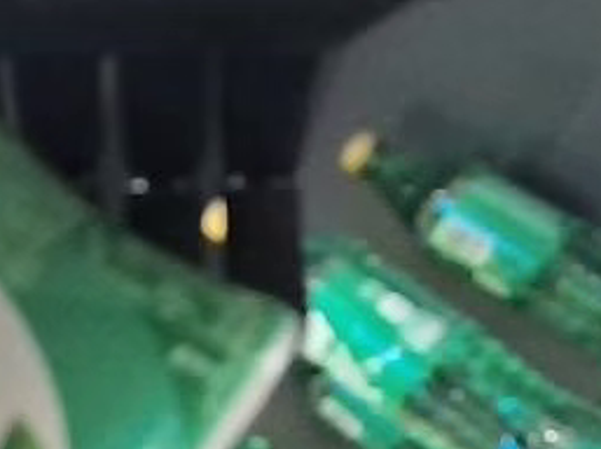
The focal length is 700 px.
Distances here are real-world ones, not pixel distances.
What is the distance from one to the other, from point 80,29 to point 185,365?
1.82 inches

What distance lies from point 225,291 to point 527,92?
1.359 ft

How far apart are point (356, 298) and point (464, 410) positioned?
0.07m

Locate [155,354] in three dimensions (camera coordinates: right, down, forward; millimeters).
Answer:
(-19, 17, 91)

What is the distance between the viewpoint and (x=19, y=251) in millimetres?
90

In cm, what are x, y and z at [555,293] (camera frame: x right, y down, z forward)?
(13.4, 3.7, 42.8)

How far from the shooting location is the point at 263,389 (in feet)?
0.31

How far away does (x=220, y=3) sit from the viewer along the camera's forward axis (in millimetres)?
65

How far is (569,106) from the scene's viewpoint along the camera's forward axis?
0.47m

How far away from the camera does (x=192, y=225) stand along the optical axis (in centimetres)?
10.5

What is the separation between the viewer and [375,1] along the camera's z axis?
69 mm

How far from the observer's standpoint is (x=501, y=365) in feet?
1.20

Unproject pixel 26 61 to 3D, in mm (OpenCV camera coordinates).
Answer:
(-37, -22, 91)

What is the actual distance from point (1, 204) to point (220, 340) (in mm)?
35

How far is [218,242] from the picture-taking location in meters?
0.11

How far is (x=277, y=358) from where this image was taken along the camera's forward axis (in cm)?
9.7

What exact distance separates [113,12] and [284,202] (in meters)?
0.06
